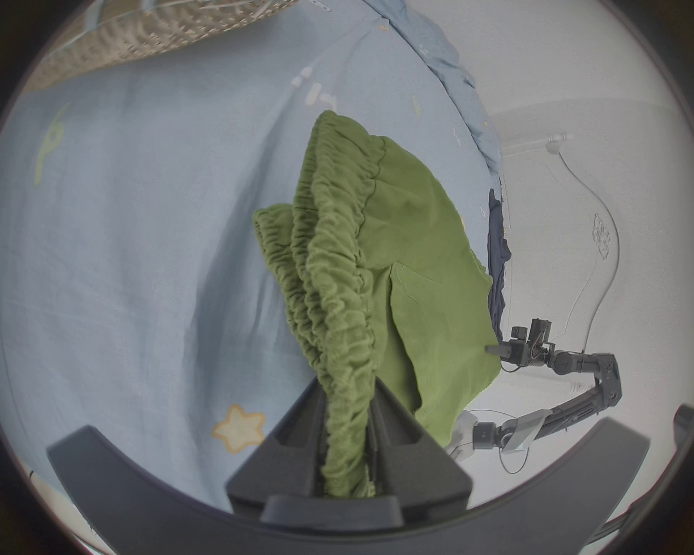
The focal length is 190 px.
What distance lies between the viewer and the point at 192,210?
73 mm

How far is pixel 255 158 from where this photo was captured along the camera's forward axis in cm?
8.9

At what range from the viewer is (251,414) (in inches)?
3.64

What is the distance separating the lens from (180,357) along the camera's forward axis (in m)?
0.069

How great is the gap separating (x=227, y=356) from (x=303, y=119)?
0.529 feet

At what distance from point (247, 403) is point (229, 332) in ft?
0.153

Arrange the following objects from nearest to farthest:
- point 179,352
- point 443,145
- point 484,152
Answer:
point 179,352 < point 443,145 < point 484,152

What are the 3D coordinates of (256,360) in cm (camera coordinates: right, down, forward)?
(-5.2, 4.8, 9.7)

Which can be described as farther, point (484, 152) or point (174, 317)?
point (484, 152)

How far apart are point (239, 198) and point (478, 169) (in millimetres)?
706

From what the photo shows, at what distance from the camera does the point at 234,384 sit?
0.088 metres

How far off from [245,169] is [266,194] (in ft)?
0.062

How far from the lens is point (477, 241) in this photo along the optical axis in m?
0.413

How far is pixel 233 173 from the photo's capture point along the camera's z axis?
0.083 meters

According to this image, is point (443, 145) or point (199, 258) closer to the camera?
point (199, 258)

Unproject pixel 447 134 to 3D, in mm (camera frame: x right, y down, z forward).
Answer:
(217, -309, 310)

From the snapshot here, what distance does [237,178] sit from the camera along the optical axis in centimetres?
8.5

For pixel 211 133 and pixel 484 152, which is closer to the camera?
pixel 211 133

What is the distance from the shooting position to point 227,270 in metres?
0.086

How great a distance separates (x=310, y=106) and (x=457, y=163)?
0.362m

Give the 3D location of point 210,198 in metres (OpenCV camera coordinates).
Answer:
(-0.069, -0.040, 0.078)

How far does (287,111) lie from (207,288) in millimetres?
125

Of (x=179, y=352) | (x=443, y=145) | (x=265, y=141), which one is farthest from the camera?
(x=443, y=145)
